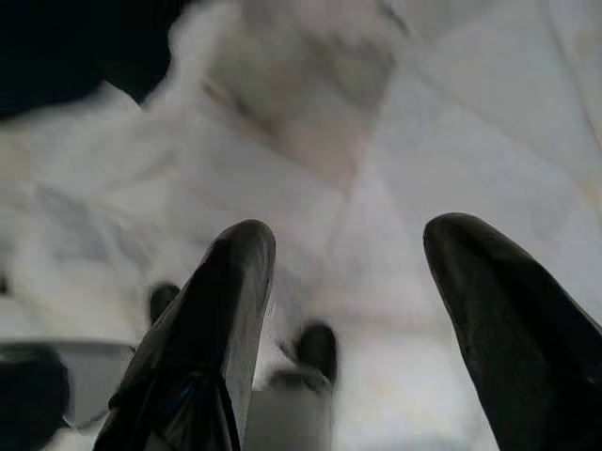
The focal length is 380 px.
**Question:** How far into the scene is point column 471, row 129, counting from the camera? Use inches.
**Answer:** Around 23.5 in.

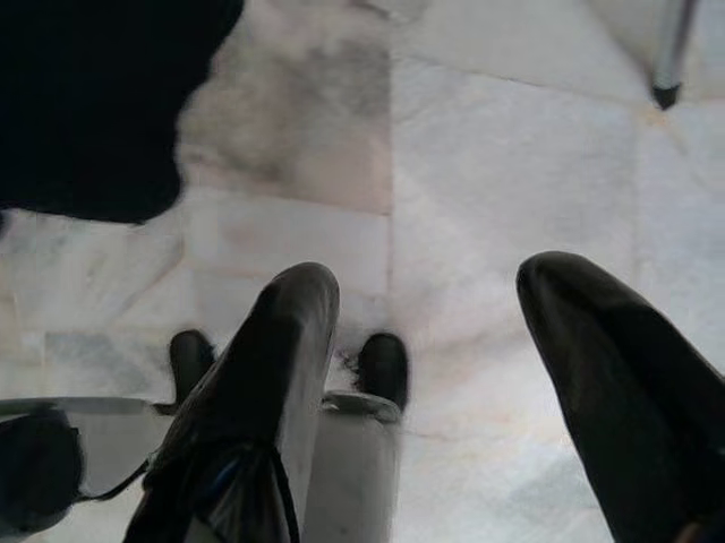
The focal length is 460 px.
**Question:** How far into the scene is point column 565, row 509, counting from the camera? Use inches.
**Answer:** Around 23.7 in.

